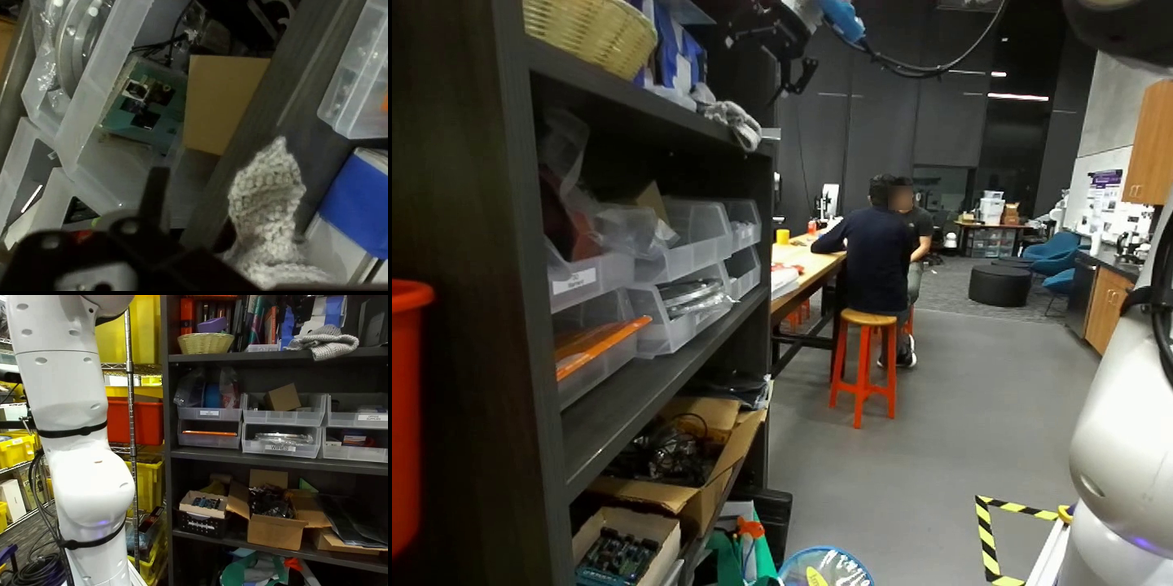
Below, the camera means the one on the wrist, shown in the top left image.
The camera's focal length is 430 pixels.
Checking: how far is the gray knit at [268, 201] from my camera right now?
It's roughly 22.6 cm from the lens.
how much behind the point at [360, 7] is the point at [41, 225]
It's 26.4 cm deeper.
What depth would a depth sensor at the camera report for the point at [321, 144]?
26.0 cm, roughly.
distance from the gray knit at [268, 201] to the point at [321, 144]?
approx 6.0 cm
